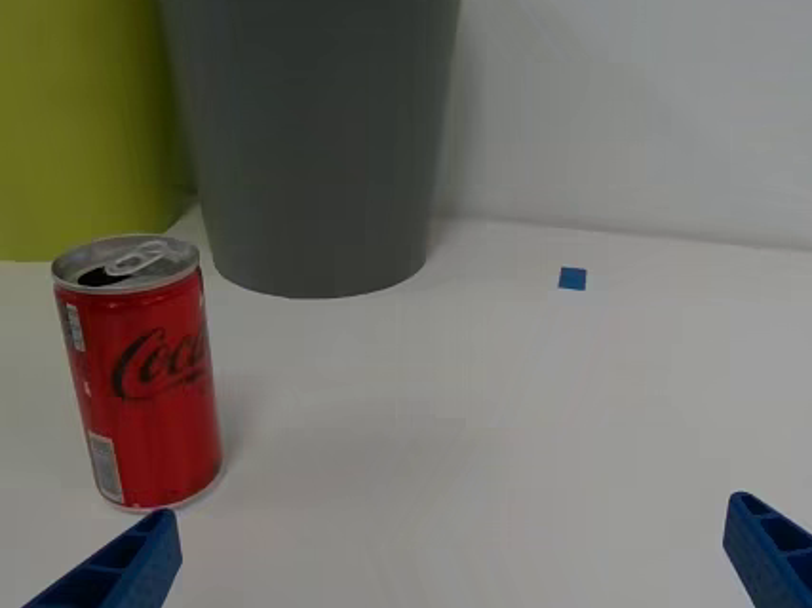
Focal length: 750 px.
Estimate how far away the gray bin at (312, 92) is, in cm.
46.4
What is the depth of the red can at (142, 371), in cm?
26.7
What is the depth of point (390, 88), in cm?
43.7
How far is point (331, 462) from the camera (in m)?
0.342
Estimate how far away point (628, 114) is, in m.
0.591
